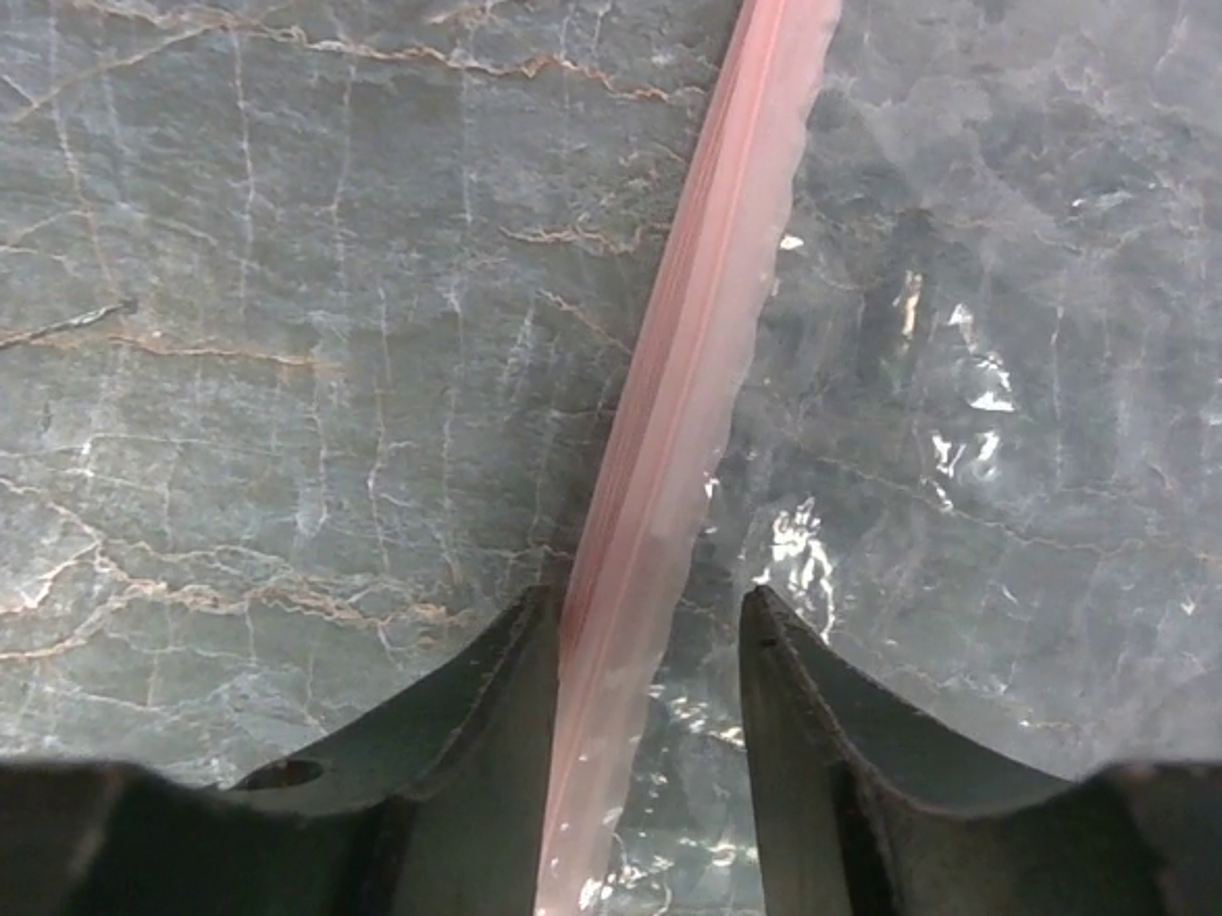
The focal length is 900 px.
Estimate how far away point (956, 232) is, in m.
0.16
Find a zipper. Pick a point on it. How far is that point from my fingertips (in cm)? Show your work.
Where the fingertips would meet: pixel (648, 604), depth ≈ 15.0 cm
Zipper: pixel (694, 354), depth ≈ 15.4 cm
Forward = object depth - fingertip depth = 15.4 - 15.0 = 0.4 cm
Right of the fingertips ≈ 0.8 cm
Down from the fingertips ≈ -4.2 cm
Distance = √(forward² + right² + down²) = √(0.4² + 0.8² + (-4.2)²) = 4.3 cm
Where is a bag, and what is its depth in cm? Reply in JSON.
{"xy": [1071, 375], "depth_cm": 17.3}
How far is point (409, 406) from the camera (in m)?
0.14
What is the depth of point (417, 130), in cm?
14.0
